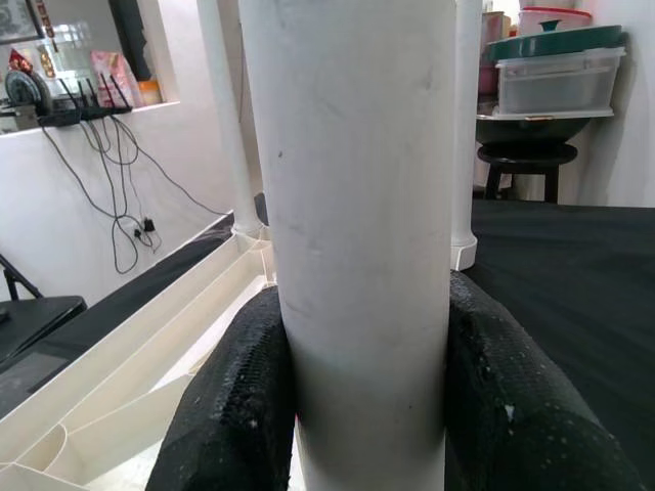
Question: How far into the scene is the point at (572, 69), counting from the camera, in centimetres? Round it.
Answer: 101

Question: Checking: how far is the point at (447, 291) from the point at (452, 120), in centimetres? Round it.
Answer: 3

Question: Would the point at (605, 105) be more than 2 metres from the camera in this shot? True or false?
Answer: False

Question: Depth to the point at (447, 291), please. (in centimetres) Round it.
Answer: 7

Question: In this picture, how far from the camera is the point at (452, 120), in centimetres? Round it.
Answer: 7

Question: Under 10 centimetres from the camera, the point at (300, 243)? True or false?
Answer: True

